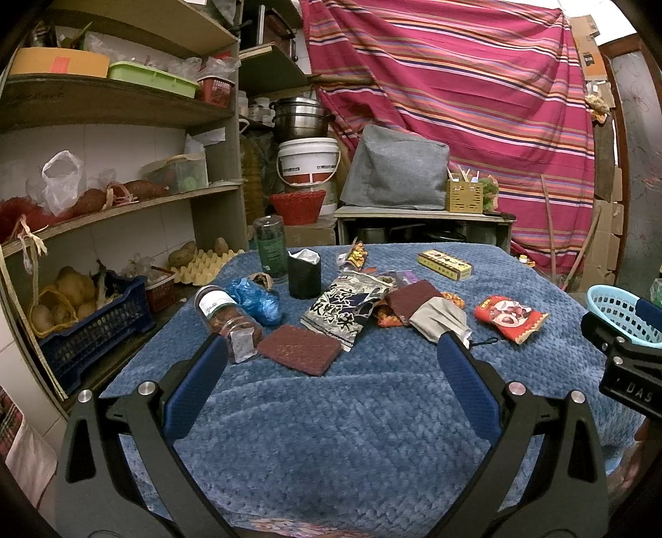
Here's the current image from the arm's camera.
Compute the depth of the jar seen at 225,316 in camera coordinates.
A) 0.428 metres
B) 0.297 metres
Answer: B
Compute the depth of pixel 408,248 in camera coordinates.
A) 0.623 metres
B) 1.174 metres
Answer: A
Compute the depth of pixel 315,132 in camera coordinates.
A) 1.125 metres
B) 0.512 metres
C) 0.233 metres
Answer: A
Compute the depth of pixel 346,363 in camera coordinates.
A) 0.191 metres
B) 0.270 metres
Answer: B
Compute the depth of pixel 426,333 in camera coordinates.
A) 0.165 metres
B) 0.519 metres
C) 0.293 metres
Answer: C
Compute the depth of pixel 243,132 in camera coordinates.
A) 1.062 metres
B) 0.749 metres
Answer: A
